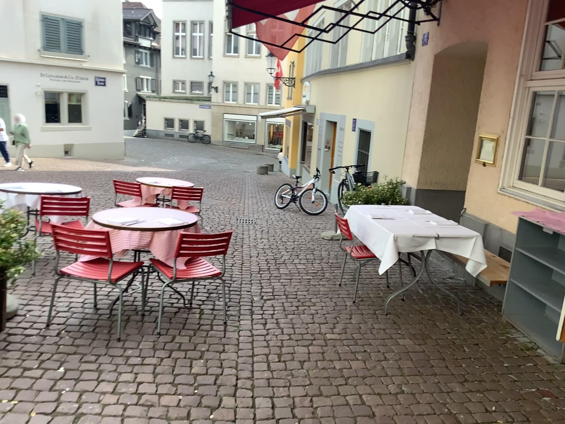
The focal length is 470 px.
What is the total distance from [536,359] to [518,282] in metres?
0.61

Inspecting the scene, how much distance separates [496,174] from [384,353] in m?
2.25

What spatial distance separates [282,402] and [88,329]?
5.39ft

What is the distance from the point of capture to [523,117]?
4.36 m

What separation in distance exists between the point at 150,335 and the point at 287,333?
1.01 meters

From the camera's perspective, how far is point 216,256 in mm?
3367

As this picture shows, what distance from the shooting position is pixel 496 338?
11.8ft

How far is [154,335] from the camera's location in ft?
11.2

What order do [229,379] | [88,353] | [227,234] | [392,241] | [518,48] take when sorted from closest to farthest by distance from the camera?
1. [229,379]
2. [88,353]
3. [227,234]
4. [392,241]
5. [518,48]

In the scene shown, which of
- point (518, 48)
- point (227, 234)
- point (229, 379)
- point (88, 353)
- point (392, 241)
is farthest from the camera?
point (518, 48)

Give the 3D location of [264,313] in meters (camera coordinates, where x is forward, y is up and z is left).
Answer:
(3.94, -0.85, 0.11)

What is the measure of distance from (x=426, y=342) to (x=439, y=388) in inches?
27.7

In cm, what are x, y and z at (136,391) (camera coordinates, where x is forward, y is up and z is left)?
(262, -100, 79)

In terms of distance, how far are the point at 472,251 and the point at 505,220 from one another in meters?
0.78

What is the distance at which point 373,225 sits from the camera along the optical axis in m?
4.12

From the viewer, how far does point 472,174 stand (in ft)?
15.6

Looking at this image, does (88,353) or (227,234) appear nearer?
(88,353)

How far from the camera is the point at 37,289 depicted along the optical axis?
13.4 feet

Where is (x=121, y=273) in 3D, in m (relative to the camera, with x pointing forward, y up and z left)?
(3.22, -0.42, 1.08)

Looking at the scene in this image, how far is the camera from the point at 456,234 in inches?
149

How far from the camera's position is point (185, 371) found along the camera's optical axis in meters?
2.89

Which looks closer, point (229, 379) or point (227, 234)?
point (229, 379)

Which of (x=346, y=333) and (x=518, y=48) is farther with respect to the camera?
(x=518, y=48)
